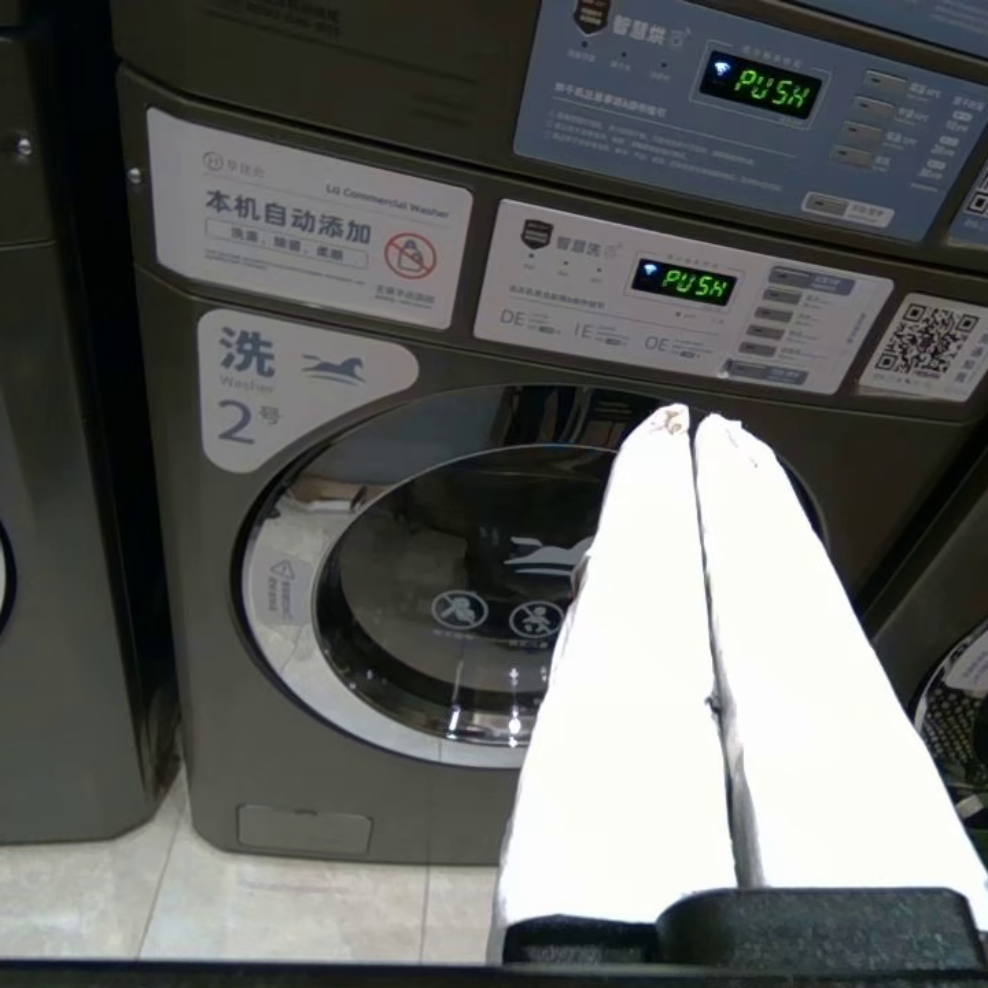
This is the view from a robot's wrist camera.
(1) What is the longest measurement of the white door label seen at (x=294, y=224) (centimetres)?
Solution: In real life, the white door label seen at (x=294, y=224) is about 18.8 cm long.
(2) Camera-to-white door label seen at (x=294, y=224) range (centimetres)?
Solution: Looking through the camera, the white door label seen at (x=294, y=224) is about 55.7 cm away.
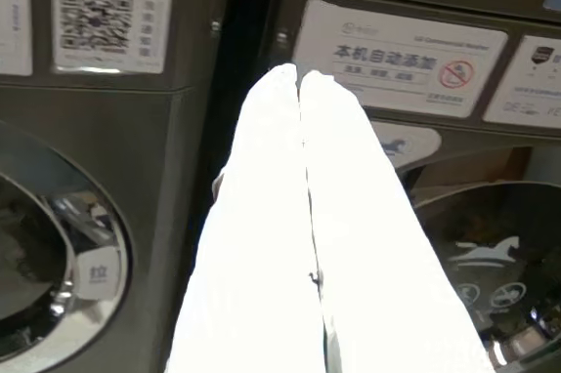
(3) Camera-to-white door label seen at (x=414, y=65) range (centimetres)?
Solution: Looking through the camera, the white door label seen at (x=414, y=65) is about 61.7 cm away.
